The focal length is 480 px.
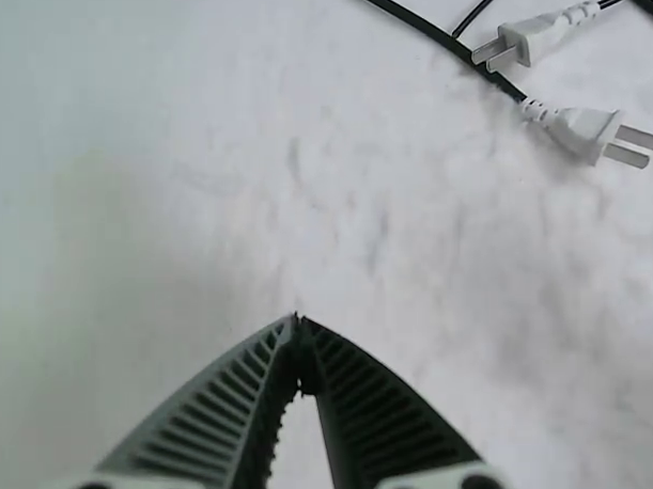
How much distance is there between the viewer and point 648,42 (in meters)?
0.183

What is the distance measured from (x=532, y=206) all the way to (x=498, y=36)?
68mm

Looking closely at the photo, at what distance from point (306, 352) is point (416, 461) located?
42 mm

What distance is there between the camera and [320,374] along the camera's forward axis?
4.26 inches

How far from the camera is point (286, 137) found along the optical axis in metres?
0.193

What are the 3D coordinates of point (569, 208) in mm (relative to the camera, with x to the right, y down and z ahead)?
(86, -13, 176)

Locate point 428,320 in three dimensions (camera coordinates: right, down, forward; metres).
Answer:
(0.036, 0.027, 0.174)

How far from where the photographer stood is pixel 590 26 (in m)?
0.187

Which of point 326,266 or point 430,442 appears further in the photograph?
point 326,266

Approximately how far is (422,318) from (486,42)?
113mm

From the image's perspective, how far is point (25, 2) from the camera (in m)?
0.219

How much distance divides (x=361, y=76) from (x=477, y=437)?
0.140 meters

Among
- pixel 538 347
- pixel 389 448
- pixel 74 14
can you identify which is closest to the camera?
pixel 389 448

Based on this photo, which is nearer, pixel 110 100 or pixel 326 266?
pixel 326 266

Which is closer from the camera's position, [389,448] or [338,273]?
[389,448]

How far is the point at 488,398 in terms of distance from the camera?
16.7cm

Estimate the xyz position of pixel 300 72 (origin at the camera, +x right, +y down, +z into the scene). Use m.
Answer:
(-0.011, -0.071, 0.198)

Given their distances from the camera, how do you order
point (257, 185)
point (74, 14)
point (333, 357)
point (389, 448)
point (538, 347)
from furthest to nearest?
point (74, 14) → point (257, 185) → point (538, 347) → point (333, 357) → point (389, 448)

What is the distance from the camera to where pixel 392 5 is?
7.82 inches

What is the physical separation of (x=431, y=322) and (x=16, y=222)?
0.171m

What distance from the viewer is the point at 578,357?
167 mm

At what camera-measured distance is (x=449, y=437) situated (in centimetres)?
8.8

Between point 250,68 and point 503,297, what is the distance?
0.134 meters
